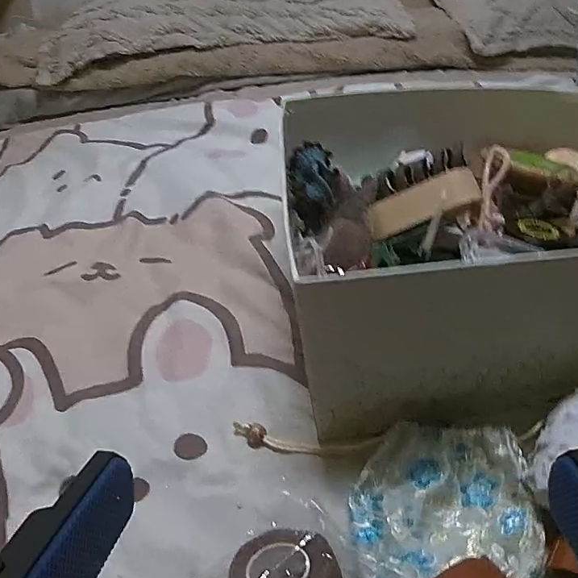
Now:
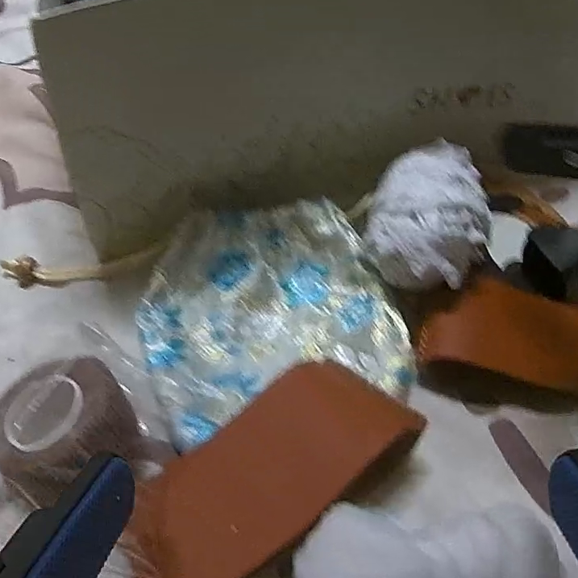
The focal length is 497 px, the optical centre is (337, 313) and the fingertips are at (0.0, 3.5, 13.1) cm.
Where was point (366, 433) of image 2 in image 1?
out of view
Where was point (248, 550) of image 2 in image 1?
out of view
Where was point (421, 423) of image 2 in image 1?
out of view
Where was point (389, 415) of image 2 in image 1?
out of view
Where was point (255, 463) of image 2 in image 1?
out of view
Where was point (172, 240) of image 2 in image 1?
[382, 441]
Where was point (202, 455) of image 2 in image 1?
out of view
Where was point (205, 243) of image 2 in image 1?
[409, 449]
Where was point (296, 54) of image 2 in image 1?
[502, 320]
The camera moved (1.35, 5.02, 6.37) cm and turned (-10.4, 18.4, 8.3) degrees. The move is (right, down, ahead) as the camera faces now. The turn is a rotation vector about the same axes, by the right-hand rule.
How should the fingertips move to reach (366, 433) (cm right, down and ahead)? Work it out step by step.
Match in image 1: out of view, so can't triangulate
Estimated depth ≈ 12.9 cm
Right of the camera = (x − centre x) × depth / focal length = (366 − 337) × 12.9 / 497 = 0.8 cm
Down from the camera = (y − centre y) × depth / focal length = (433 − 313) × 12.9 / 497 = 3.1 cm
Offset = (right, down, depth) − fingertips = (0.8, 3.1, 12.9) − (0.0, 3.5, 13.1) = (0.8, -0.4, -0.2) cm
Between the fingers? yes
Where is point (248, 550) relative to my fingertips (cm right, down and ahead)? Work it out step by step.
Match in image 1: out of view, so can't triangulate
Estimated depth ≈ 11.4 cm
Right of the camera ≈ -2.3 cm
Down from the camera ≈ 6.0 cm
Offset = (right, down, depth) − fingertips = (-2.3, 6.0, 11.4) − (0.0, 3.5, 13.1) = (-2.3, 2.5, -1.7) cm
Between the fingers? no
